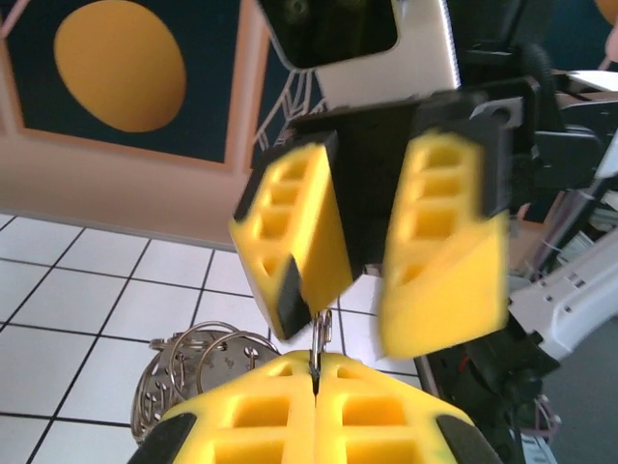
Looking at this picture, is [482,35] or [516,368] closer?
[482,35]

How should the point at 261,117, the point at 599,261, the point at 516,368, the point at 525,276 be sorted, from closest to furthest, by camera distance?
the point at 599,261
the point at 516,368
the point at 261,117
the point at 525,276

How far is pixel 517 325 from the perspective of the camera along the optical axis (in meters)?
0.382

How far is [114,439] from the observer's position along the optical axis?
0.358 m

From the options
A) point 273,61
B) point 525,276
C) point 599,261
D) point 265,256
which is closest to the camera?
point 265,256

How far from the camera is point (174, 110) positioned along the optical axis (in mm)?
577

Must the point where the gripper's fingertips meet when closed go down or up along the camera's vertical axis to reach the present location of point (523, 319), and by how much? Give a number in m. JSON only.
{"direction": "down", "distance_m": 0.051}

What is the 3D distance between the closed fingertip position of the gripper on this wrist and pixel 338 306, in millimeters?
488

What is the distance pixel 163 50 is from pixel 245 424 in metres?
0.574

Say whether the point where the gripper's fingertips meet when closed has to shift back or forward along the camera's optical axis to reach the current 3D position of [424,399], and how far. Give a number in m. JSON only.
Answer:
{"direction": "back", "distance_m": 0.025}

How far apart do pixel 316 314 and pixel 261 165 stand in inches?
2.18

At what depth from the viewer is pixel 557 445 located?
18.04 inches

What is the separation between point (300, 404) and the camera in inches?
2.64

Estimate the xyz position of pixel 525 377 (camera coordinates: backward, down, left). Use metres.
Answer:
(-0.372, 0.141, -0.215)

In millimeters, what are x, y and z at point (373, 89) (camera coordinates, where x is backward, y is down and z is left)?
(-143, -54, -25)

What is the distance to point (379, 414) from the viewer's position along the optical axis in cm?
7.2

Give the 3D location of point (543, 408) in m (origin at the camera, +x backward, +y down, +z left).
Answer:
(-0.484, 0.223, -0.302)

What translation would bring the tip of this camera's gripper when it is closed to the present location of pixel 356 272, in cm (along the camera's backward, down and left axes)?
(-6.5, -1.8, -1.9)

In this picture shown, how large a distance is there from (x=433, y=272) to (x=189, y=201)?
622 millimetres

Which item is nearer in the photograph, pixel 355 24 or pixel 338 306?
pixel 355 24

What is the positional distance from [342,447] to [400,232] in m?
0.052

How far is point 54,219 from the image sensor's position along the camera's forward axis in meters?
0.590

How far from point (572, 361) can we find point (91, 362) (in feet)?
2.198

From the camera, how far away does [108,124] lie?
58.6 cm

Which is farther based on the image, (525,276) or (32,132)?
(525,276)

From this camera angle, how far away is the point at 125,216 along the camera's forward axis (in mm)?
668

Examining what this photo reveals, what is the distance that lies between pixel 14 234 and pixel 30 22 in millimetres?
290
